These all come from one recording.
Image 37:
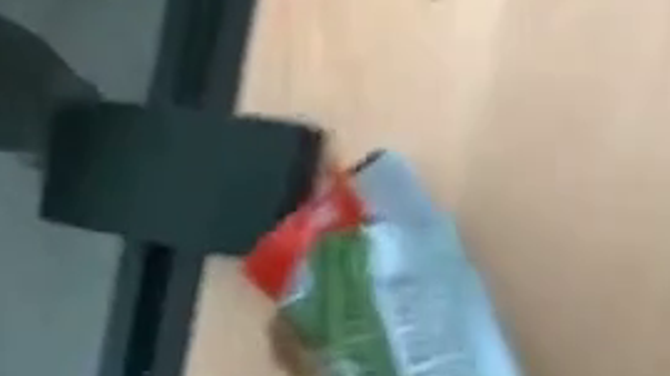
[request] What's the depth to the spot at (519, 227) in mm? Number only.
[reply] 136
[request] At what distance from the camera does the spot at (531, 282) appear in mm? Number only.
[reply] 134
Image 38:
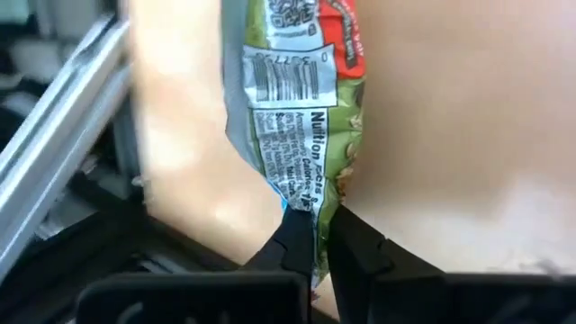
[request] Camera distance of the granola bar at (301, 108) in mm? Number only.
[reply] 80
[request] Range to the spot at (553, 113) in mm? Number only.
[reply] 73
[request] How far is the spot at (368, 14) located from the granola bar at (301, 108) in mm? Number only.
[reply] 36
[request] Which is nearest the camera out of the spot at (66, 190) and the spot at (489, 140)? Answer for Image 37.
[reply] spot at (489, 140)
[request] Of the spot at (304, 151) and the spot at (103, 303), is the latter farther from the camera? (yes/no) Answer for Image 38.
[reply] no
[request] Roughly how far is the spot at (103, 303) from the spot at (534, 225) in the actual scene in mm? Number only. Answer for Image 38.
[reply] 108
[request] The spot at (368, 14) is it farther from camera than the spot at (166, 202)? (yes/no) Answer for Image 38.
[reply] no
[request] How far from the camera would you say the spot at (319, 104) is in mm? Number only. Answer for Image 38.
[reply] 79
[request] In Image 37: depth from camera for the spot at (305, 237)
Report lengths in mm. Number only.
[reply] 136
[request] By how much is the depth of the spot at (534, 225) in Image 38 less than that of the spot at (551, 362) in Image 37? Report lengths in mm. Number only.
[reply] 46
